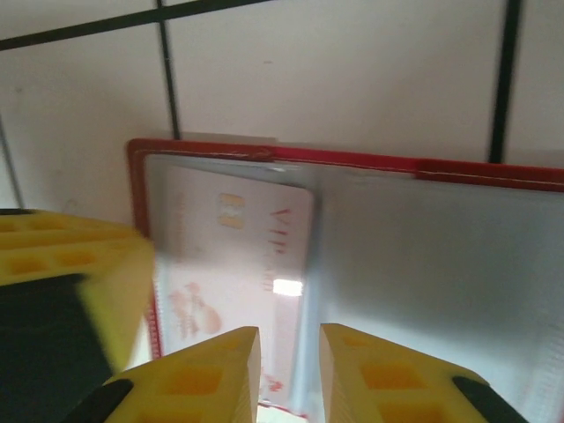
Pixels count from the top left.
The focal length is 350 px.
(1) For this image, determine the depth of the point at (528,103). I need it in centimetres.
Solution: The camera is 8.3cm from the point at (528,103).
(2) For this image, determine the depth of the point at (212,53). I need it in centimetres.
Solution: The camera is 11.0cm from the point at (212,53).
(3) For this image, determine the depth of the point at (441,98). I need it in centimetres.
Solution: The camera is 9.0cm from the point at (441,98).
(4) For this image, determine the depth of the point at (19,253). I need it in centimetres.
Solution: The camera is 9.2cm from the point at (19,253).
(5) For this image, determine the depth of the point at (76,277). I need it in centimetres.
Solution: The camera is 8.7cm from the point at (76,277).
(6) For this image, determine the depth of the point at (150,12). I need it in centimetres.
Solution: The camera is 11.4cm from the point at (150,12).
